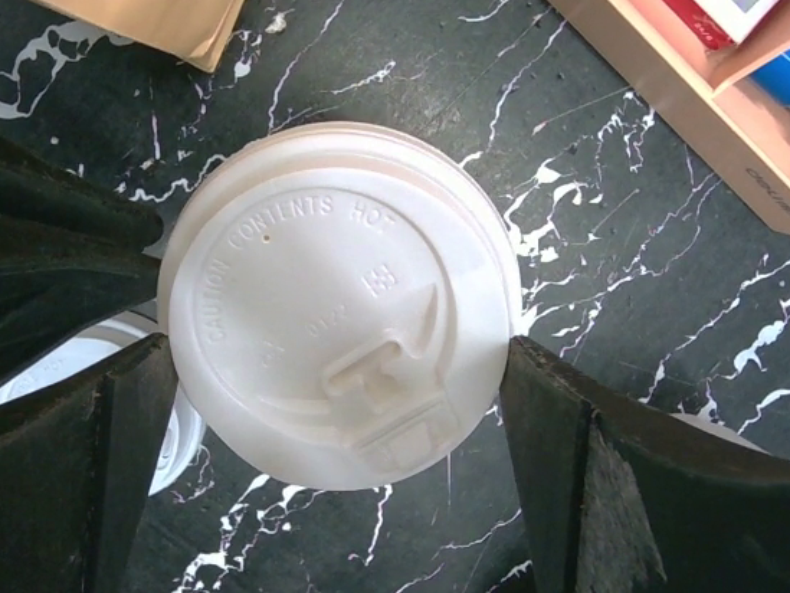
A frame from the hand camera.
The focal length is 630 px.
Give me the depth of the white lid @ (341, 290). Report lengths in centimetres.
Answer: approx. 14.2 centimetres
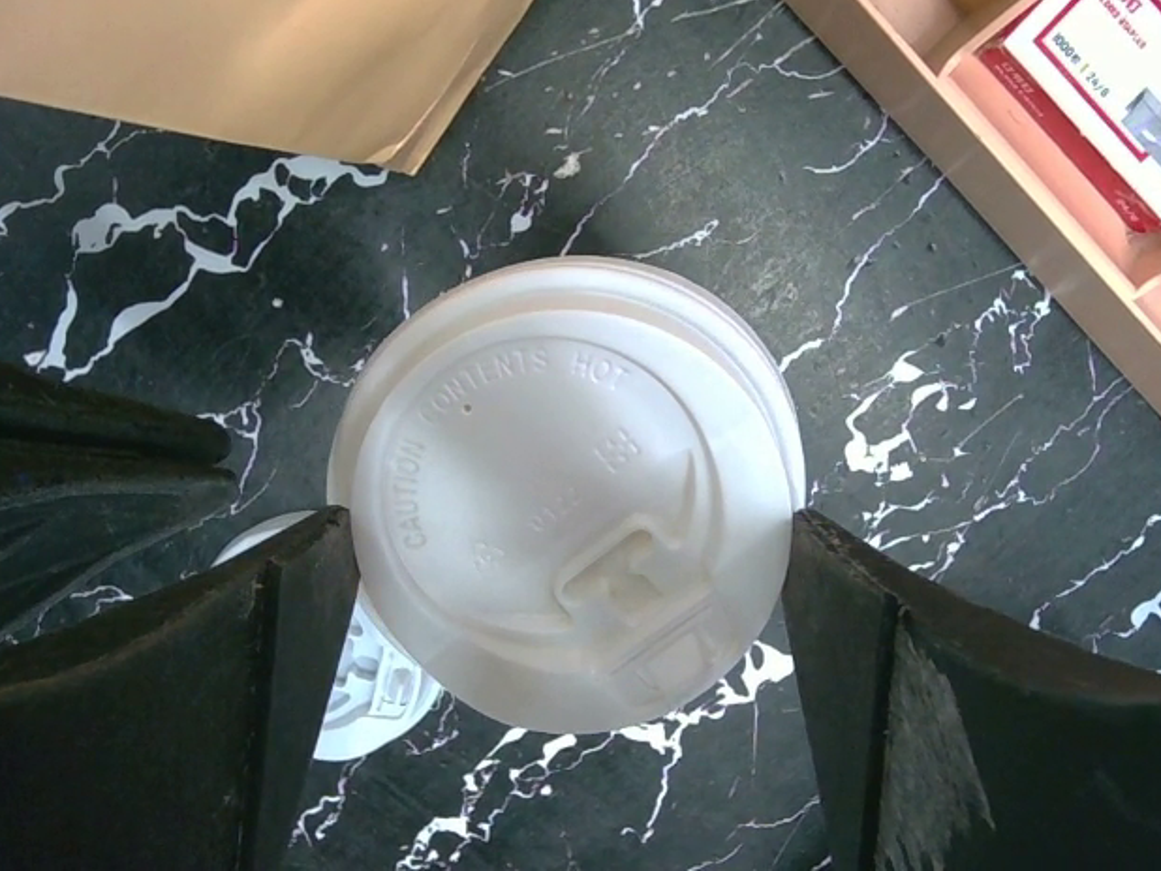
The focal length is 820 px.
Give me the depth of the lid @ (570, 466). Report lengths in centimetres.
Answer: approx. 14.2 centimetres
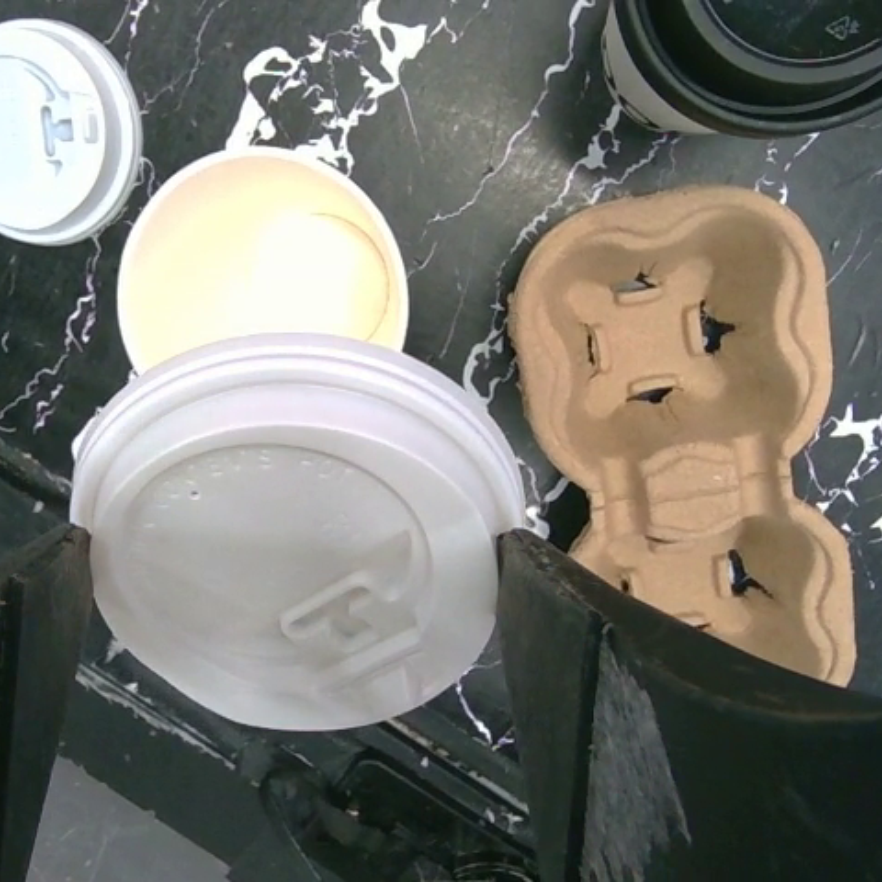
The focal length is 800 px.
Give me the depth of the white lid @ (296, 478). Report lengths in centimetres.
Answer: approx. 13.7 centimetres
